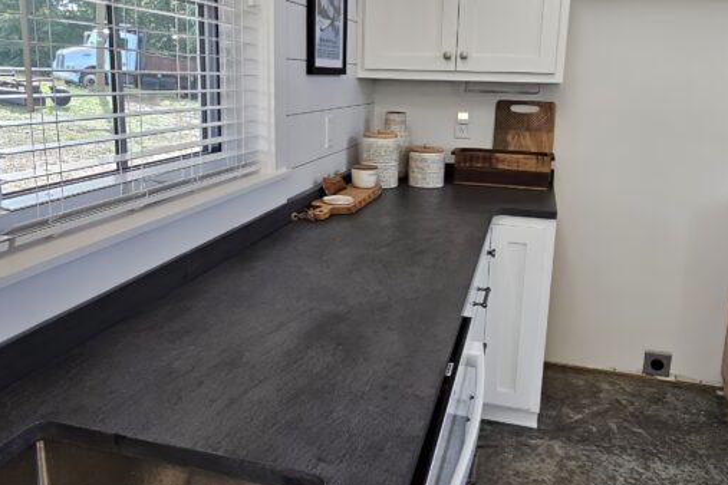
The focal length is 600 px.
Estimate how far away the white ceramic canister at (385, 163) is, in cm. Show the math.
Edges: (383, 131), (384, 189)
True size ≈ 24.4 cm
Size in the image = √((384 − 383)² + (189 − 131)²) = 58 px
Depth = focal length × true size ÷ size in the image = 600 × 24.4 ÷ 58 = 252.4 cm
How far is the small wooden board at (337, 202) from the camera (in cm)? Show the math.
Edges: (295, 219), (381, 189)
True size ≈ 31.2 cm
Size in the image = √((381 − 295)² + (219 − 189)²) = 91 px
Depth = focal length × true size ÷ size in the image = 600 × 31.2 ÷ 91 = 205.7 cm
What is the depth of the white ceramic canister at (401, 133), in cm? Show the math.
Edges: (394, 109), (401, 177)
True size ≈ 30.0 cm
Size in the image = √((401 − 394)² + (177 − 109)²) = 68 px
Depth = focal length × true size ÷ size in the image = 600 × 30.0 ÷ 68 = 264.7 cm
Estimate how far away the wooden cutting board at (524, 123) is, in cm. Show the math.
Edges: (493, 126), (554, 126)
True size ≈ 27.8 cm
Size in the image = 554 − 493 = 61 px
Depth = focal length × true size ÷ size in the image = 600 × 27.8 ÷ 61 = 273.4 cm
